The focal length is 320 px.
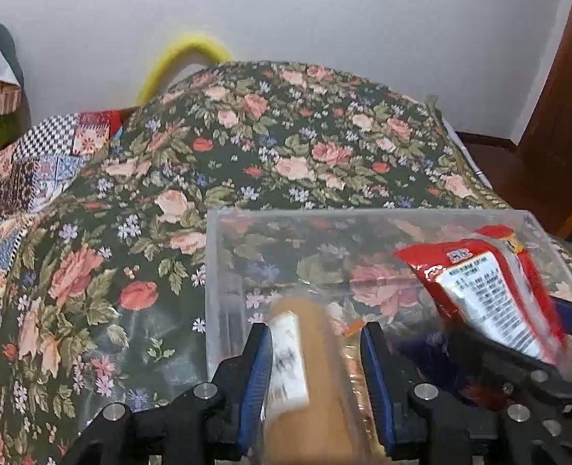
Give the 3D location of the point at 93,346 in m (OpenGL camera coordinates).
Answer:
(-0.133, -0.073, -0.174)

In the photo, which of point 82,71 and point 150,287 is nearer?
point 150,287

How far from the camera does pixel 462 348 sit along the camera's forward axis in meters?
0.11

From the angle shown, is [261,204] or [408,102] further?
[408,102]

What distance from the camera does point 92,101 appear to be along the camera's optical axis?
46.92 inches

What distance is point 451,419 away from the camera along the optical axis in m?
0.06

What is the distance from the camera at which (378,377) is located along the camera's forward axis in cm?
8.1

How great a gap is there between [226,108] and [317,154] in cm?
16.4

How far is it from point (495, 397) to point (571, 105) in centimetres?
214.3

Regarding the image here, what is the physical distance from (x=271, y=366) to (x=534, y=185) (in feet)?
7.25

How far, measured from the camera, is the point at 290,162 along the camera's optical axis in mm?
428

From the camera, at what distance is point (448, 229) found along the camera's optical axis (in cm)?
19.8

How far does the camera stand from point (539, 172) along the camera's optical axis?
156.8 cm

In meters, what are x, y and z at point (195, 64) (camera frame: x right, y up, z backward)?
(-0.421, 0.750, -1.222)

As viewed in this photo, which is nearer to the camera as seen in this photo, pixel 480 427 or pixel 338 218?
pixel 480 427

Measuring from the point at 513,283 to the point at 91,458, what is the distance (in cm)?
17.7

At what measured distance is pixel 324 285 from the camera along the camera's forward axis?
0.23 m
